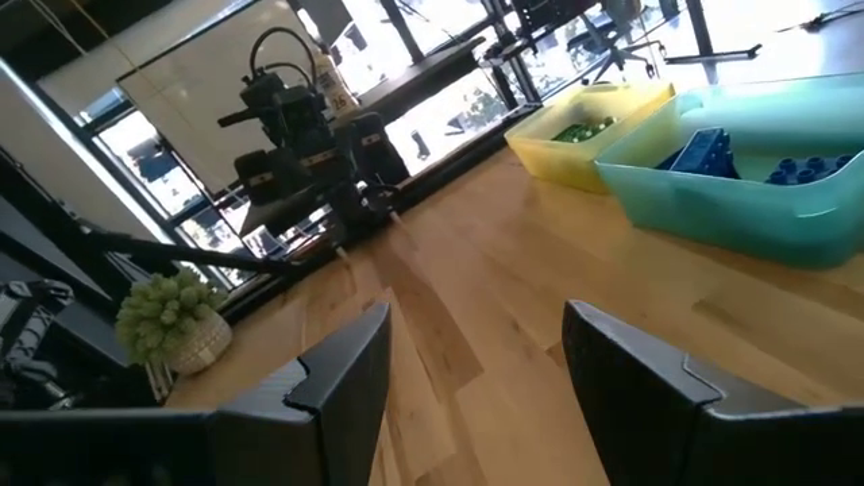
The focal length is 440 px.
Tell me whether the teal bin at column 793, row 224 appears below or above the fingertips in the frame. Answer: Above.
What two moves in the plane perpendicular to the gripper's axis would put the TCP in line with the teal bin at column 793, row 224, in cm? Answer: Right by 19.3 centimetres, down by 2.2 centimetres.
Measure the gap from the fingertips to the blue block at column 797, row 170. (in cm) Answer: 31.0 centimetres.
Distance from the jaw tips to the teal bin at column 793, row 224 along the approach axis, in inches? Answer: 5.6 inches.
